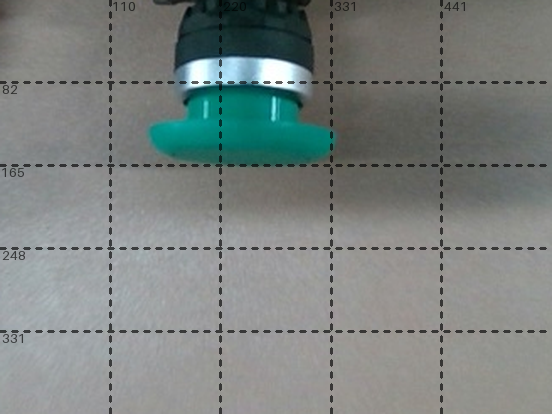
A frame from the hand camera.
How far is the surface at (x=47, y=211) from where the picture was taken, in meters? 0.165 meters
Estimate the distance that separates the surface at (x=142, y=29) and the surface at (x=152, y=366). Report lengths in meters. 0.088 meters
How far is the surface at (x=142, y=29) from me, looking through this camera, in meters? 0.168 meters
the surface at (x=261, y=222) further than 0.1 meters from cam yes
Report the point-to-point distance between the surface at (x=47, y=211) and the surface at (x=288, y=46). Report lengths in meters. 0.080 meters
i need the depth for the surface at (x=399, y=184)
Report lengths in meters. 0.173 meters
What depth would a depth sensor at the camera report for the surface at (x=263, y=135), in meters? 0.122 meters
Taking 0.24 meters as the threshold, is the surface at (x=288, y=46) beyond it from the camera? no
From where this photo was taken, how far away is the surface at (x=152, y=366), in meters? 0.166 meters
